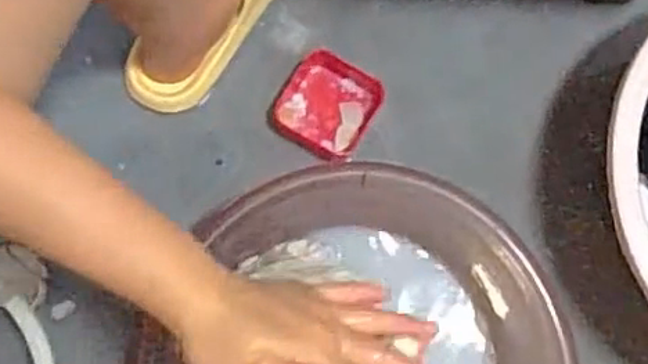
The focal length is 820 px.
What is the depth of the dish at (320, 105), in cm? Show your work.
Edges: (351, 63), (300, 147)
True span ≈ 9.8 cm
Span in the image = √((351 − 300)² + (147 − 63)²) = 98 px
Depth = focal length × true span ÷ span in the image = 820 × 9.8 ÷ 98 = 82.0 cm
